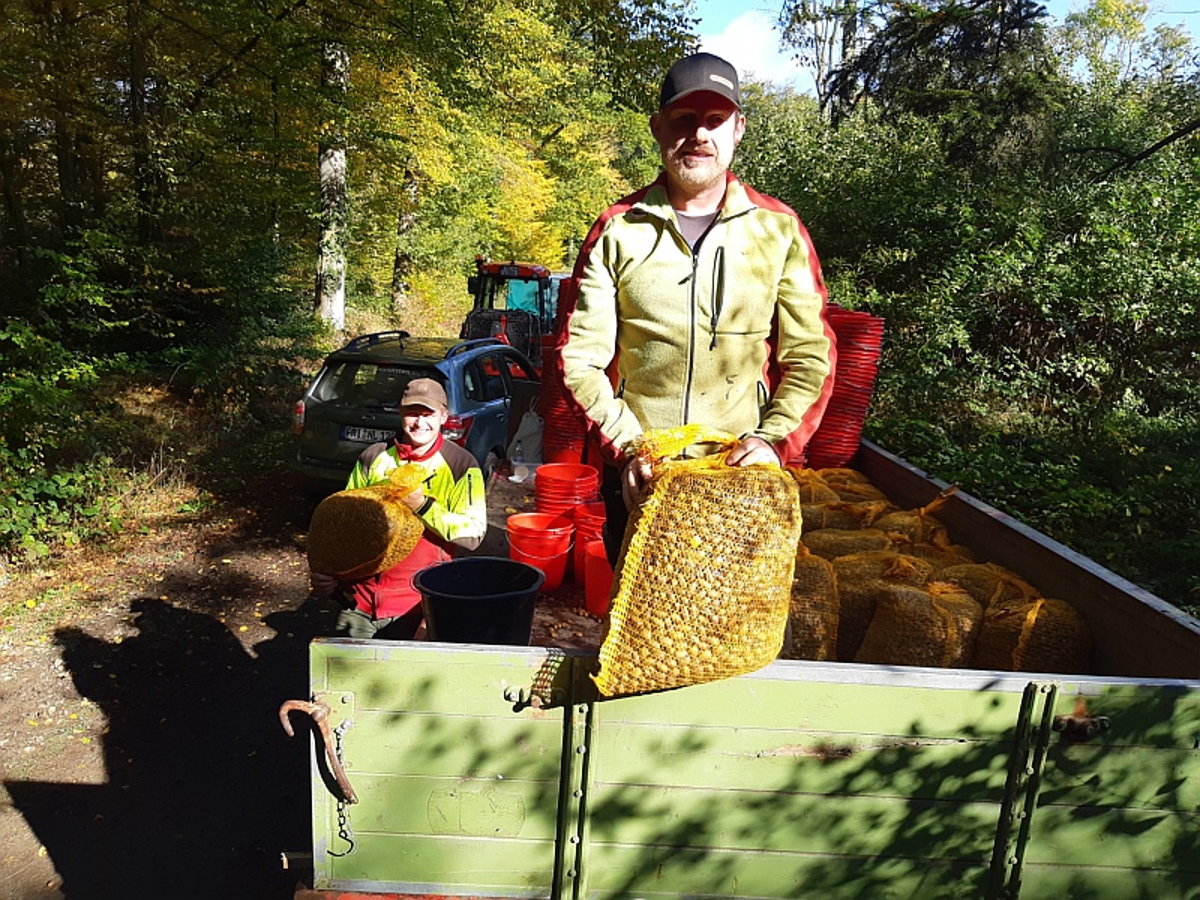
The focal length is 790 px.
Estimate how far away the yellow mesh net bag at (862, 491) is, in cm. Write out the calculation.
Endpoints: (828, 483), (888, 500)
True size ≈ 40.3 cm
Size in pixels = √((888 - 828)² + (500 - 483)²) = 62 px
Depth = focal length · true size / size in pixels = 790 · 40.3 / 62 = 513.5 cm
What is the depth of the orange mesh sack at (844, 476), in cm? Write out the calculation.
Endpoints: (820, 475), (865, 476)
True size ≈ 31.7 cm
Size in pixels = √((865 - 820)² + (476 - 475)²) = 45 px
Depth = focal length · true size / size in pixels = 790 · 31.7 / 45 = 556.5 cm
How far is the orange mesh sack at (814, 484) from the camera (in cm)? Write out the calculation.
Endpoints: (788, 469), (840, 500)
True size ≈ 38.0 cm
Size in pixels = √((840 - 788)² + (500 - 469)²) = 61 px
Depth = focal length · true size / size in pixels = 790 · 38.0 / 61 = 492.1 cm
